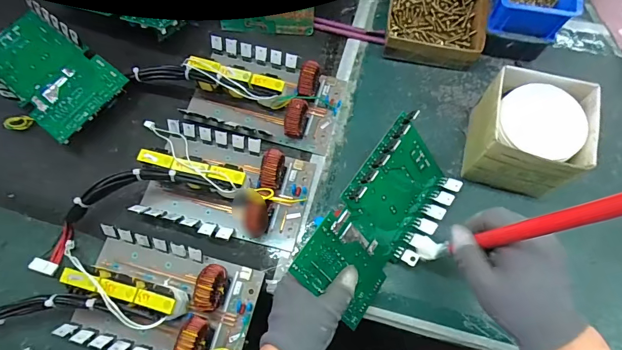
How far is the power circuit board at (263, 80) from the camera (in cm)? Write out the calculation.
Opposite edges: (185, 61), (342, 105)
Physical span: about 22.8 cm
Apparent span = sqrt((342 - 185)^2 + (105 - 61)^2) = 163 px
Focal length: about 370 px
Depth = focal length * physical span / apparent span = 370 * 22.8 / 163 = 51.8 cm
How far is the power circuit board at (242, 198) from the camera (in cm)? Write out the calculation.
Opposite edges: (61, 231), (306, 198)
Physical span: about 31.9 cm
Apparent span = sqrt((306 - 61)^2 + (231 - 198)^2) = 247 px
Depth = focal length * physical span / apparent span = 370 * 31.9 / 247 = 47.8 cm
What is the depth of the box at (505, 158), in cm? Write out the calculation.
Opposite edges: (466, 132), (599, 132)
Physical span: about 16.4 cm
Apparent span = 599 - 466 = 133 px
Depth = focal length * physical span / apparent span = 370 * 16.4 / 133 = 45.6 cm
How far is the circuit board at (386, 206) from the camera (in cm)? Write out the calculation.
Opposite edges: (418, 111), (295, 279)
Physical span: about 23.9 cm
Apparent span = sqrt((418 - 295)^2 + (279 - 111)^2) = 208 px
Depth = focal length * physical span / apparent span = 370 * 23.9 / 208 = 42.5 cm
